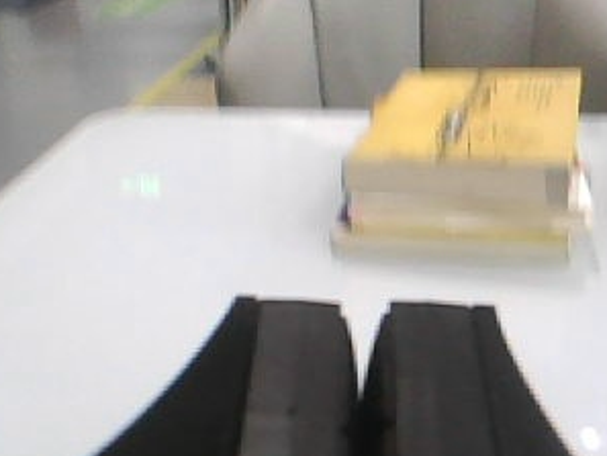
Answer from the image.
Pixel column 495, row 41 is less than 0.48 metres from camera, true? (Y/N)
N.
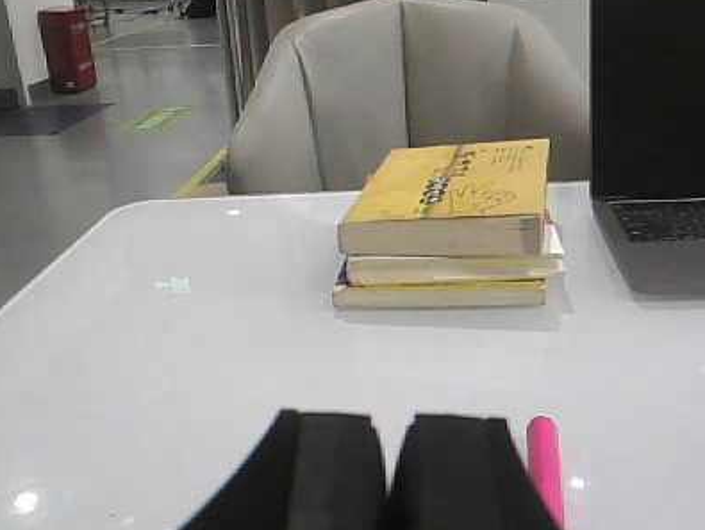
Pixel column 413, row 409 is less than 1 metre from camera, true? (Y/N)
Y.
